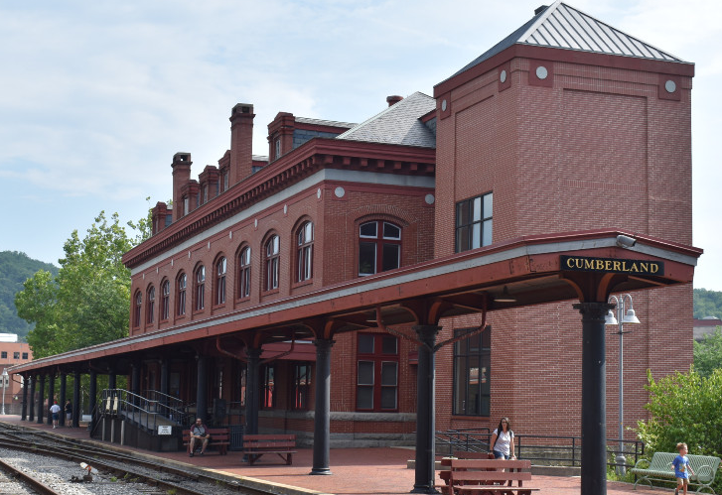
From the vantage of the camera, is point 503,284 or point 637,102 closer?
point 503,284

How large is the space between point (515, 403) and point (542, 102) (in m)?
8.62

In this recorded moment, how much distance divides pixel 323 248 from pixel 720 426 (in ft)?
55.4

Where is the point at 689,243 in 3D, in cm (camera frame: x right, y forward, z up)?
(979, 3033, 12)

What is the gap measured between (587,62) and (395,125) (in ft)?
31.6

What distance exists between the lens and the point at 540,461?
26.9 m

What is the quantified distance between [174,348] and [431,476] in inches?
834

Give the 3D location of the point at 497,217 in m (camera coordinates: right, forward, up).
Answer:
(3.97, 29.73, 0.87)

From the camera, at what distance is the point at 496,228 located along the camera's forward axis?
29660 millimetres

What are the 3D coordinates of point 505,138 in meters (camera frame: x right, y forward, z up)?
(4.19, 29.52, 3.16)

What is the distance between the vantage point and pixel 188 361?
4936cm

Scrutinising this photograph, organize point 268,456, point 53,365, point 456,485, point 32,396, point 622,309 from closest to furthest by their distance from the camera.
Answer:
1. point 456,485
2. point 622,309
3. point 268,456
4. point 53,365
5. point 32,396

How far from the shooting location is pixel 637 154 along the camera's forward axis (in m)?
30.2

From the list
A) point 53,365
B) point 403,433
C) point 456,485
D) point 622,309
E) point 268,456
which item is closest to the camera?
point 456,485

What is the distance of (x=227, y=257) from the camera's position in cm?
4535

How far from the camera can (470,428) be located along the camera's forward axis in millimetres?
30255

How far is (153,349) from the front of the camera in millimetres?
39858

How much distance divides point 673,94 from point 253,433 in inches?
631

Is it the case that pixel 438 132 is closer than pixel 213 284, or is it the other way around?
pixel 438 132

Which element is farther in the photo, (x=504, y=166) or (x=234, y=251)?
(x=234, y=251)

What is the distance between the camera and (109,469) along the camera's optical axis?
2494cm

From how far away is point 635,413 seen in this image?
29.5 meters

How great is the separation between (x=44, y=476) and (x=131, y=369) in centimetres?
3361
